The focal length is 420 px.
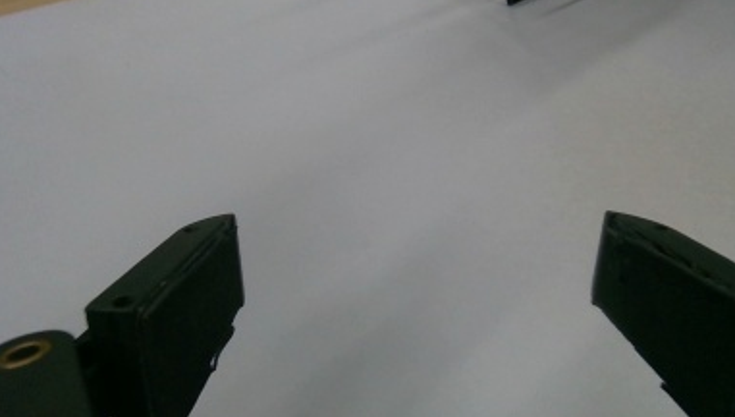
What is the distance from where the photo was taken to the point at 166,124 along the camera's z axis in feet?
0.743

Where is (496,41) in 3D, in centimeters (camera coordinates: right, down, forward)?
(8.6, -11.2, 27.7)

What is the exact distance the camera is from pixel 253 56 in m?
0.262

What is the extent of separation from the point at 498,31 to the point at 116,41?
0.253 meters

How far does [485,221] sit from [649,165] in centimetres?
9.9

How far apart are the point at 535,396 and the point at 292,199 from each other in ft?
0.425

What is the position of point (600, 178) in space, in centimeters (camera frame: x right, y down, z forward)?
(11.8, -1.5, 20.8)

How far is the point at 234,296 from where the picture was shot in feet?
0.281

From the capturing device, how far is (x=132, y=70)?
0.829 ft

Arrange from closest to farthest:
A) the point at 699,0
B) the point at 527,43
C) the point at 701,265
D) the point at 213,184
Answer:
the point at 701,265 → the point at 213,184 → the point at 527,43 → the point at 699,0

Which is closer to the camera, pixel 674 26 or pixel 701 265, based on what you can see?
pixel 701 265

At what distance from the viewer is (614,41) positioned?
27.9 centimetres

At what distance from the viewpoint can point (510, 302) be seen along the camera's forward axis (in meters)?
0.169

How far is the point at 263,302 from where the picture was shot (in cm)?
16.8

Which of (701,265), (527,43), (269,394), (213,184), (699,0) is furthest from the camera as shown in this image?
(699,0)

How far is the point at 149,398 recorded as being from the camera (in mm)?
63

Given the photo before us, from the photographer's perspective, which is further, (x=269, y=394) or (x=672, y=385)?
(x=269, y=394)

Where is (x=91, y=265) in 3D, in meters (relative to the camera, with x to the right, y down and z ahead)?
(-0.117, 0.024, 0.177)

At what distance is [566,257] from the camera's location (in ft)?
0.594

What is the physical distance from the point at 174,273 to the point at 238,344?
0.098m

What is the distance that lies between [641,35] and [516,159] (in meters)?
0.162

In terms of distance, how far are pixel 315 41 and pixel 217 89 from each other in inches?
2.88

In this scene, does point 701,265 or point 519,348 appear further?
point 519,348
